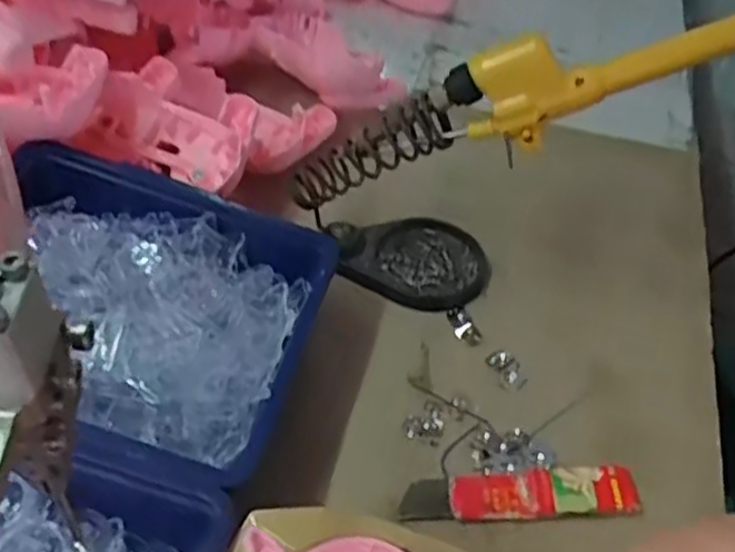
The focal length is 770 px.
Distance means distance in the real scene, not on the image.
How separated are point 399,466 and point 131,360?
0.427 feet

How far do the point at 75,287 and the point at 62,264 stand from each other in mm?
13

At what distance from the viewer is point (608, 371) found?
0.396m

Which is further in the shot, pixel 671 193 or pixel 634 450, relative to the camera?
pixel 671 193

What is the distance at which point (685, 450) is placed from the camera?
0.375 metres

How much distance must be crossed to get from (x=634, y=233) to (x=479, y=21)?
259 millimetres

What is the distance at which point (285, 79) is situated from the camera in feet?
1.696

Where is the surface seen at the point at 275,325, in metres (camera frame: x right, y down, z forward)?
(-0.042, 0.022, 0.348)

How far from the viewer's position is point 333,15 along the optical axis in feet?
2.065

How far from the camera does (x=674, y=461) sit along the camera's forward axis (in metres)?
0.371

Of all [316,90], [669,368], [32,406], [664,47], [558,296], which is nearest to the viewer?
[32,406]

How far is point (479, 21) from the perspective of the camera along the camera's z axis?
0.647m

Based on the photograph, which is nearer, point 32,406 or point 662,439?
point 32,406

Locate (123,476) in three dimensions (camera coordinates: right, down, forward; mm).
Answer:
(-88, 73, 279)

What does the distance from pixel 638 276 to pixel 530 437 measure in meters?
0.146

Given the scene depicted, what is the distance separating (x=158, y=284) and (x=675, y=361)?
0.268 metres

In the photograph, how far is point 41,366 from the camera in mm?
155

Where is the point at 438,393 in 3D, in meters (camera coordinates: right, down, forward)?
(0.036, 0.059, 0.383)

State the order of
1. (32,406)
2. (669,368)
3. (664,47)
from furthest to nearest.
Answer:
(669,368)
(664,47)
(32,406)

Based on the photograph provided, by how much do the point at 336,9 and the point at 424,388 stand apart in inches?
14.74

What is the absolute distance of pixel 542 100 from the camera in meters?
0.366

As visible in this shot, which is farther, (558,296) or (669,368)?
(558,296)

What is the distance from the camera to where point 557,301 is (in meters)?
0.442
